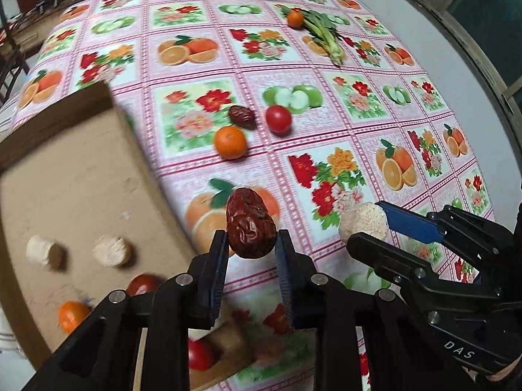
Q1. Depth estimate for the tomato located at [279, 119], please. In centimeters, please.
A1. 23.6

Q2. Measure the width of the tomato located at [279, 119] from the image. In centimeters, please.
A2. 2.8

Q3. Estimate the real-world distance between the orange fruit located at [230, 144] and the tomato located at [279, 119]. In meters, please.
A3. 0.062

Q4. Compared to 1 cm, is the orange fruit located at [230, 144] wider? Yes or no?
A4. Yes

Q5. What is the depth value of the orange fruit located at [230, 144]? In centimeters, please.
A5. 21.5

